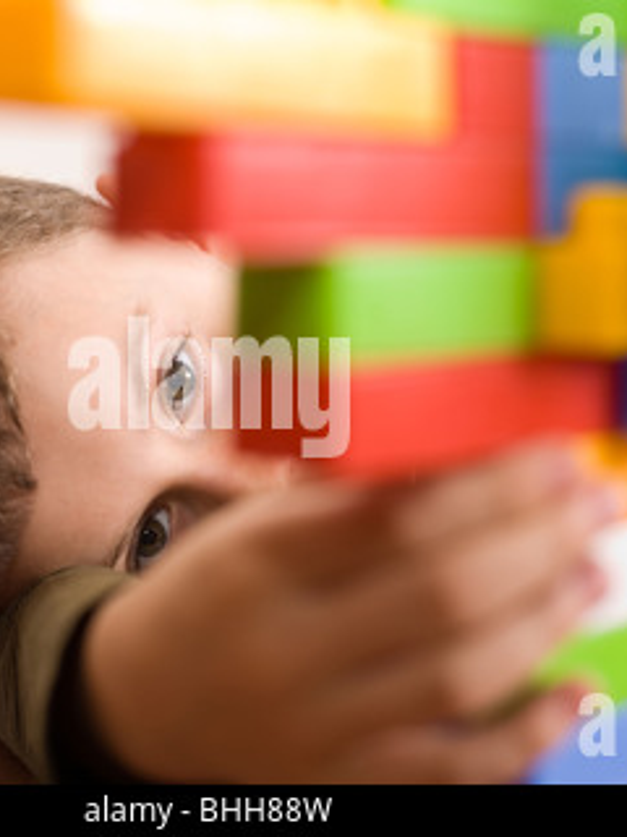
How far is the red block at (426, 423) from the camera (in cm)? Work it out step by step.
Edge pixels: (236, 433), (616, 409)
Actual size ~ 6.9 cm
Apparent size = sqrt((616 - 236)**2 + (433 - 409)**2) = 381 px
Focal length ~ 2630 px
Depth = focal length * actual size / apparent size = 2630 * 6.9 / 381 = 47.6 cm
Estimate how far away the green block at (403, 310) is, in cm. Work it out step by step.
Edge pixels: (240, 309), (531, 300)
Actual size ~ 5.3 cm
Apparent size = sqrt((531 - 240)**2 + (309 - 300)**2) = 291 px
Depth = focal length * actual size / apparent size = 2630 * 5.3 / 291 = 47.9 cm
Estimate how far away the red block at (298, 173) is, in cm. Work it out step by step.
Edge pixels: (117, 168), (532, 134)
Actual size ~ 7.5 cm
Apparent size = sqrt((532 - 117)**2 + (168 - 134)**2) = 416 px
Depth = focal length * actual size / apparent size = 2630 * 7.5 / 416 = 47.4 cm
